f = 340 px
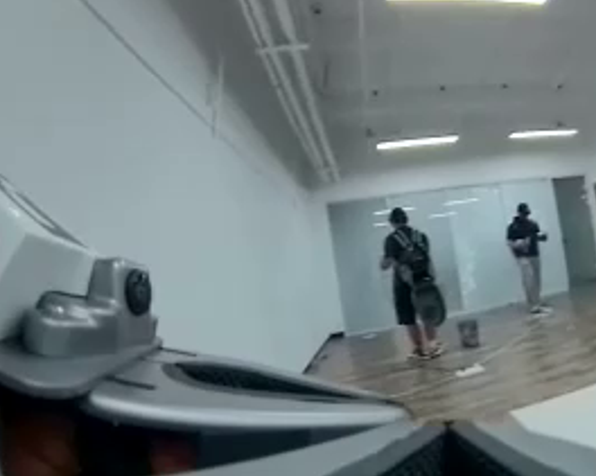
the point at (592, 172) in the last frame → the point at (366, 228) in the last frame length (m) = 4.1
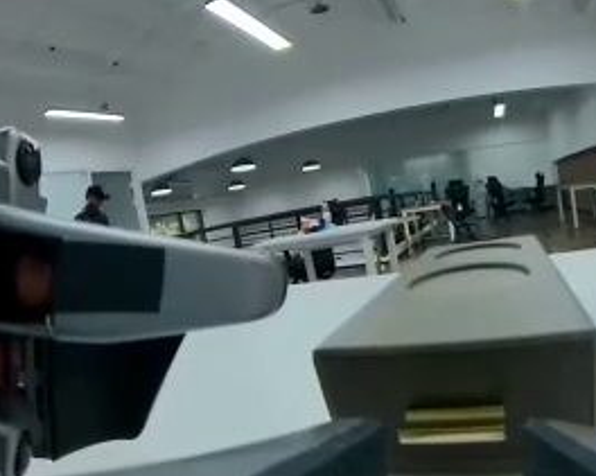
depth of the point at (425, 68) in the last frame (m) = 4.0
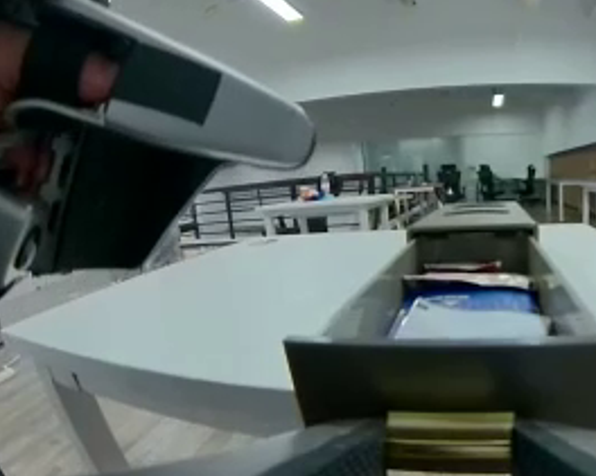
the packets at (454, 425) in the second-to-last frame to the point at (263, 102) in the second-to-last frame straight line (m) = 5.4
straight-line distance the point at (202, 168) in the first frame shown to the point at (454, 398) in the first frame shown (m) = 2.3
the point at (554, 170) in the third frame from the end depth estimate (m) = 4.6
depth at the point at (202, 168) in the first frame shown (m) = 2.2
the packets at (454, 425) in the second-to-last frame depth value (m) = 0.1
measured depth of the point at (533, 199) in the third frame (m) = 5.3
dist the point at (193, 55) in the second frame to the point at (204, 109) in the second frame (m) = 0.8
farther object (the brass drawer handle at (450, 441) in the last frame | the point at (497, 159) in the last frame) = point at (497, 159) in the last frame
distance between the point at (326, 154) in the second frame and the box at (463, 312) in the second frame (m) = 5.7
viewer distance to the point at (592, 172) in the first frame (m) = 4.3
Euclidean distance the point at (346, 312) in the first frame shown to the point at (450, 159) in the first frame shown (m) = 3.1
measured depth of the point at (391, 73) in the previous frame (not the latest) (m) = 4.2
